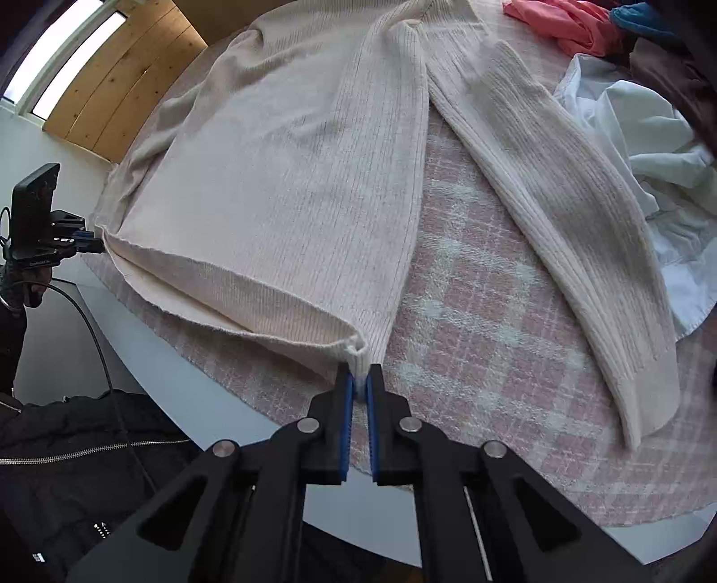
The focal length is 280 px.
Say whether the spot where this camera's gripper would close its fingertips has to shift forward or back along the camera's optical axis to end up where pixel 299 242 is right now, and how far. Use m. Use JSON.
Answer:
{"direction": "forward", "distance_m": 0.034}

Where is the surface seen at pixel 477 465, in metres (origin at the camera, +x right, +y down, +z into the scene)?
(0.033, 0.046, 0.061)

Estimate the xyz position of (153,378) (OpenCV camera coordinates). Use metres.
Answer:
(-0.200, 0.077, 0.204)

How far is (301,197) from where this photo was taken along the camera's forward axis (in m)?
0.168

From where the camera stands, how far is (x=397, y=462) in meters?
0.067

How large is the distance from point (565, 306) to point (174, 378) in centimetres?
28.1

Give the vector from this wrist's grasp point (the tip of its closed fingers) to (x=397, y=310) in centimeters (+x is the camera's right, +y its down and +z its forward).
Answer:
(1.8, -3.1, 0.9)

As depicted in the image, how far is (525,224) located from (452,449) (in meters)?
0.116

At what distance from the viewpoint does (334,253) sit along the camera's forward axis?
15.4 cm

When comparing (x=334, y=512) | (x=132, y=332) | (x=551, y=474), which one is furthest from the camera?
(x=132, y=332)

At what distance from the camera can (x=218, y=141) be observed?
212mm

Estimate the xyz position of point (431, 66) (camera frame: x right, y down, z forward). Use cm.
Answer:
(5.6, -18.4, 15.4)

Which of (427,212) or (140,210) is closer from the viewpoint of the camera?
(427,212)

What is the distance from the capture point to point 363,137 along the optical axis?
0.529 ft

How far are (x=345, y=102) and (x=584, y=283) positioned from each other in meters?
0.200

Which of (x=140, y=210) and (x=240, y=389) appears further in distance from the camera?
(x=140, y=210)

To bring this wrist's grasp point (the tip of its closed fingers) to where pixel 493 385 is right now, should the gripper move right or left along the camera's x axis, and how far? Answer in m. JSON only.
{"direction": "right", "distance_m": 0.064}

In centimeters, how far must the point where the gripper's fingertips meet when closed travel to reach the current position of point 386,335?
2.3

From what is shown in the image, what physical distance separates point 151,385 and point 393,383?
0.774 ft

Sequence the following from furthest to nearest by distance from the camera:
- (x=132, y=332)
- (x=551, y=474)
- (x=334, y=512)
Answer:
1. (x=132, y=332)
2. (x=334, y=512)
3. (x=551, y=474)

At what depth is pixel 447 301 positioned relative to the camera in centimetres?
13.2

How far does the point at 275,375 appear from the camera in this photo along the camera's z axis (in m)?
0.159

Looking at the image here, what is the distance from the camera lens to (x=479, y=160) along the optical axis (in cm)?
13.5

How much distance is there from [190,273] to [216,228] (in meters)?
0.045

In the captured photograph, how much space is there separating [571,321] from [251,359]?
7.40 inches

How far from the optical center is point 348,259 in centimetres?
15.1
